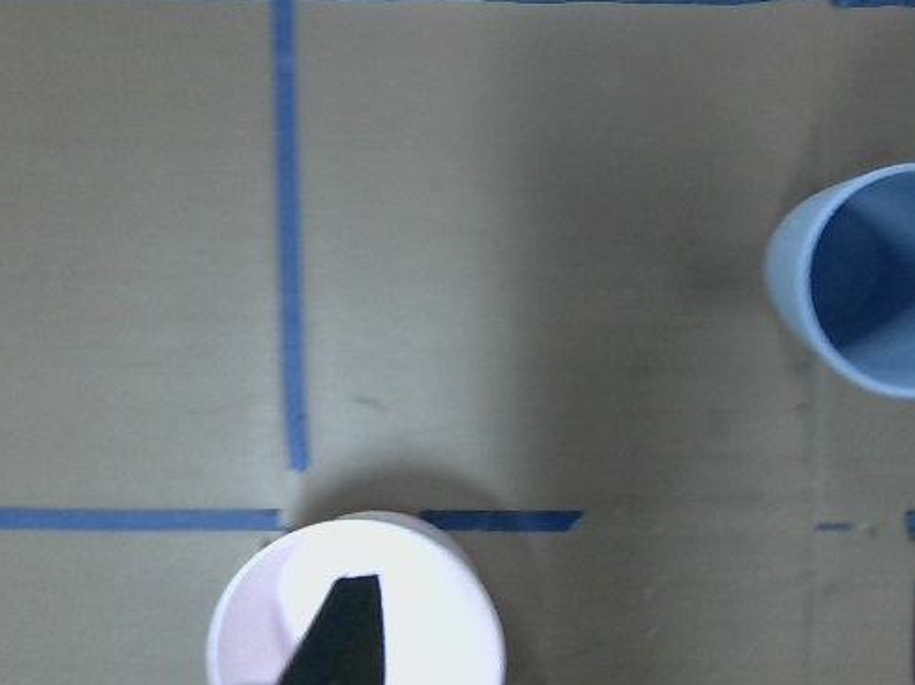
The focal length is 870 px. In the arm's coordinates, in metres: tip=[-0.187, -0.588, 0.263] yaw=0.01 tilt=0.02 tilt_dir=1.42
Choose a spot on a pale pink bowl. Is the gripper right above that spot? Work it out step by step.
Pale pink bowl: pixel (442, 627)
Spot straight below the gripper: (609, 343)
Offset right in the picture ~ -0.079 m
Offset up in the picture ~ -0.127 m
Picture right, in the arm's axes = (cos(yaw), sin(yaw)) = (cos(0.01), sin(0.01)) = (1.000, 0.010)
Picture up, in the arm's axes = (-sin(yaw), cos(yaw)) = (-0.010, 1.000)
Move = offset right * picture right + offset up * picture up = -0.079 * (1.000, 0.010) + (-0.127) * (-0.010, 1.000) = (-0.078, -0.128) m
New position = tip + move = (-0.187, -0.588) + (-0.078, -0.128) = (-0.265, -0.716) m
Length of the move = sqrt((-0.078)**2 + (-0.128)**2) = 0.150 m
Lined up (within 0.02 m)? 0.150 >= 0.02, so no
